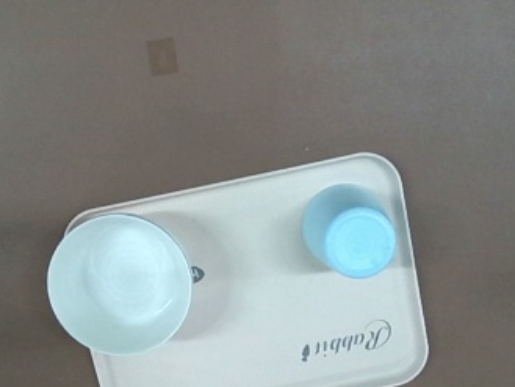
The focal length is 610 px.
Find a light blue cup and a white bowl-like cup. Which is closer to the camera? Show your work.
Light blue cup: at (348, 229), depth ≈ 46.3 cm
White bowl-like cup: at (118, 273), depth ≈ 54.1 cm
Compare the depths: 46.3 < 54.1
Closer to the camera: light blue cup
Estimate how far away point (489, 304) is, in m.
0.565
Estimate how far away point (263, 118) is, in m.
0.537
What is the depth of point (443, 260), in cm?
55.8
